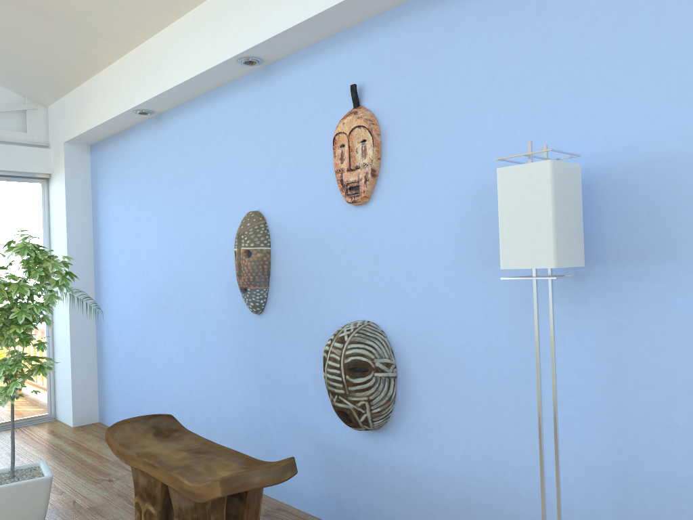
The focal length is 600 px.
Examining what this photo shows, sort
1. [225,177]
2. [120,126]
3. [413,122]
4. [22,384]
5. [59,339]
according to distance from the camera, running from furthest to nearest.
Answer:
[59,339] > [120,126] > [225,177] > [22,384] > [413,122]

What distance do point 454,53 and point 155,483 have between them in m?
2.00

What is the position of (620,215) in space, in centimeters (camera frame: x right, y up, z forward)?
(81, 13, 177)

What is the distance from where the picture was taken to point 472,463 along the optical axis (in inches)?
85.4

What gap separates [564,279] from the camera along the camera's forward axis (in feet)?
6.23

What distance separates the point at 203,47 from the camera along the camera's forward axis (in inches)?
122

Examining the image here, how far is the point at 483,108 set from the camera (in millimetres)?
2105

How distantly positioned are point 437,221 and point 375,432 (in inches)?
36.9

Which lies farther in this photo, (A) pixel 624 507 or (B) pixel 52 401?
(B) pixel 52 401

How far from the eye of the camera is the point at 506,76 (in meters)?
2.03

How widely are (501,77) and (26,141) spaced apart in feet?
13.5

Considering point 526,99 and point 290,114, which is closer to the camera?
point 526,99

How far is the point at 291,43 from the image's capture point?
275 cm

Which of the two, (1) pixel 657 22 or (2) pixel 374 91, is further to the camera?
(2) pixel 374 91

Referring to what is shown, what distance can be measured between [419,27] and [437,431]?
1547mm

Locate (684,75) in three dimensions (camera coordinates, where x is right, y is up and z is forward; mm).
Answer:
(921, 502, 1634)

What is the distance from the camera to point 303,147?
9.29 ft

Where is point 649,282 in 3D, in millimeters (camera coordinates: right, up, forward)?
(864, -63, 1712)

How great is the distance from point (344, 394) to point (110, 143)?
10.0ft

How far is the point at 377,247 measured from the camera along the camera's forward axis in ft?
8.17

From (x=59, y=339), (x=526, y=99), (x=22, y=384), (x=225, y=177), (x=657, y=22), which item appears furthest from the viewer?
(x=59, y=339)

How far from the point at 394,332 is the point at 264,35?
1.45 m

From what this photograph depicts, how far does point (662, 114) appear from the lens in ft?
5.51
